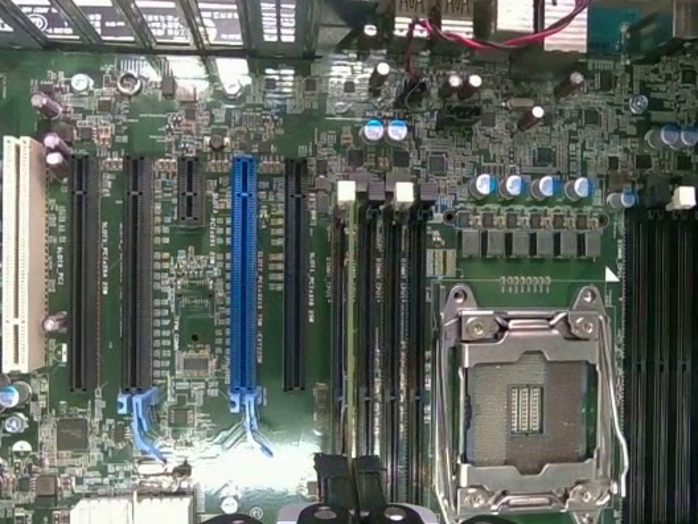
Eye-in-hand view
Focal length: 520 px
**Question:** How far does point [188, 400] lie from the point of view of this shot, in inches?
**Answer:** 8.0 inches

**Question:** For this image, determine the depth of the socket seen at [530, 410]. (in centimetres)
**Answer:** 21.7 centimetres

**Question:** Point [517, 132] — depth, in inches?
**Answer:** 8.8 inches

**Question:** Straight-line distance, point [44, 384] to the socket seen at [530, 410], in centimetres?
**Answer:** 19.6 centimetres

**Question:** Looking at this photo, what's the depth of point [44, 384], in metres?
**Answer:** 0.196 metres

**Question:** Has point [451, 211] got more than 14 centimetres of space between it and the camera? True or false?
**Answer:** True

